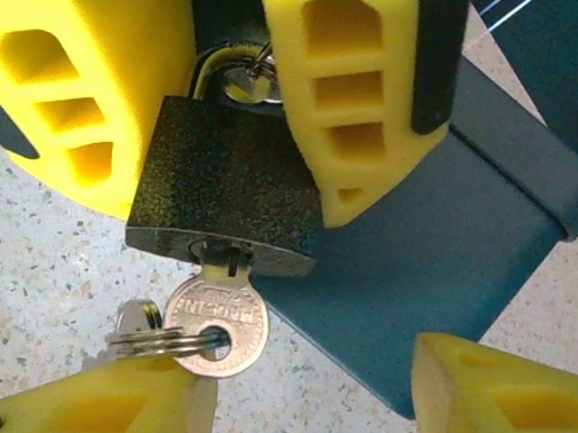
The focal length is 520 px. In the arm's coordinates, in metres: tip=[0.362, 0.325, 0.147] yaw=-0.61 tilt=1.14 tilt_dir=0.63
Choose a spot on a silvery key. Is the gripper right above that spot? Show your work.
Silvery key: pixel (216, 324)
Going straight down, the gripper lands at: (104, 431)
Offset right in the picture ~ -0.023 m, after correcting for the viewing angle (in raw pixels, the point is right of the landing spot)
Offset up in the picture ~ 0.001 m
Picture right, in the arm's axes = (cos(yaw), sin(yaw)) = (cos(-0.61), sin(-0.61)) = (0.820, -0.573)
Picture up, in the arm's axes = (-sin(yaw), cos(yaw)) = (0.573, 0.820)
Move = offset right * picture right + offset up * picture up = -0.023 * (0.820, -0.573) + 0.001 * (0.573, 0.820) = (-0.018, 0.014) m
Target = tip + move = (0.362, 0.325) + (-0.018, 0.014) = (0.344, 0.339) m
Length of the move = sqrt((-0.018)**2 + 0.014**2) = 0.023 m
Lined up (within 0.02 m)? 0.023 >= 0.02, so no
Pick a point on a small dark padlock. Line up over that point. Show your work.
Small dark padlock: pixel (228, 190)
Going straight down, the gripper lands at: (104, 431)
Offset right in the picture ~ -0.028 m, after correcting for the viewing angle (in raw pixels, the point is right of the landing spot)
Offset up in the picture ~ 0.019 m
Picture right, in the arm's axes = (cos(yaw), sin(yaw)) = (cos(-0.61), sin(-0.61)) = (0.820, -0.573)
Picture up, in the arm's axes = (-sin(yaw), cos(yaw)) = (0.573, 0.820)
Move = offset right * picture right + offset up * picture up = -0.028 * (0.820, -0.573) + 0.019 * (0.573, 0.820) = (-0.012, 0.032) m
Target = tip + move = (0.362, 0.325) + (-0.012, 0.032) = (0.350, 0.357) m
Length of the move = sqrt((-0.012)**2 + 0.032**2) = 0.034 m
Lined up before moving (within 0.02 m)? 0.034 >= 0.02, so no
